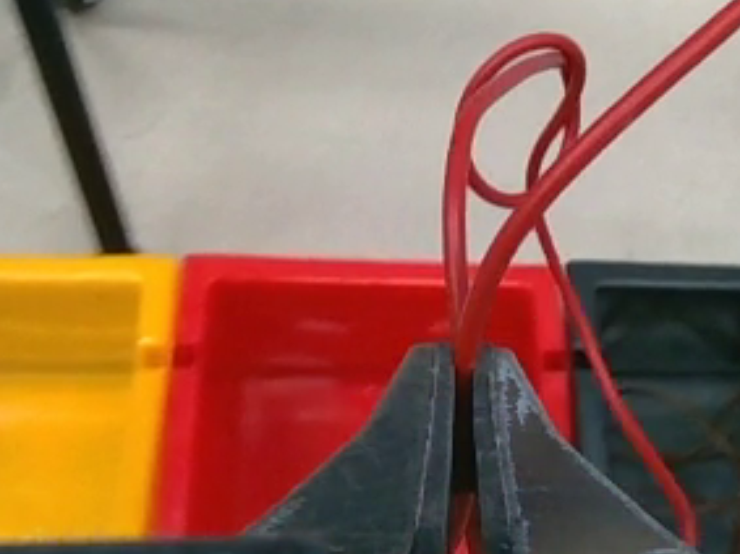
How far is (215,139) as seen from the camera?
444 mm

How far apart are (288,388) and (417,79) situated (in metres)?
0.156

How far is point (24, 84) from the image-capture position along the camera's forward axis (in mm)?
456

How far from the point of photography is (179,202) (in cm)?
43.0

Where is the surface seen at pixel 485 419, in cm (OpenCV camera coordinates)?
(1.3, 1.5, 11.1)

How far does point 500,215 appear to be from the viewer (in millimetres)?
424

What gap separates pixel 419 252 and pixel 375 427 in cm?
31.1

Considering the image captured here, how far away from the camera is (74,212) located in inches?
16.84

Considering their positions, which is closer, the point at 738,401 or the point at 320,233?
the point at 738,401

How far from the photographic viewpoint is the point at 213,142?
44.3 cm

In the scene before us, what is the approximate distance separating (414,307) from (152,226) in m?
0.138

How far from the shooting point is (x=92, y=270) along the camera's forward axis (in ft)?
1.073

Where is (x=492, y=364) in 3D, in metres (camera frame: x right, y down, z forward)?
(0.016, 0.011, 0.131)

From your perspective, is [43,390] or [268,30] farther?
[268,30]

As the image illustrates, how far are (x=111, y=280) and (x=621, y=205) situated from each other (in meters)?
0.214

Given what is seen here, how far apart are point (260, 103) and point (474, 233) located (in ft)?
0.364

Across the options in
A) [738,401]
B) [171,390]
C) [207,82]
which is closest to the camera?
[171,390]

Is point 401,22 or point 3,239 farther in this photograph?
point 401,22

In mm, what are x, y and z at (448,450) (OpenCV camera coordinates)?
(8, 17, 103)

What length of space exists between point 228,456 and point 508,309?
0.112 meters

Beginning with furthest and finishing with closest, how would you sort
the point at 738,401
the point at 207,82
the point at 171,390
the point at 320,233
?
the point at 207,82, the point at 320,233, the point at 738,401, the point at 171,390

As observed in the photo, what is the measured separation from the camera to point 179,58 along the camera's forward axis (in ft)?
1.516

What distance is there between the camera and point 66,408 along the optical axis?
388 millimetres
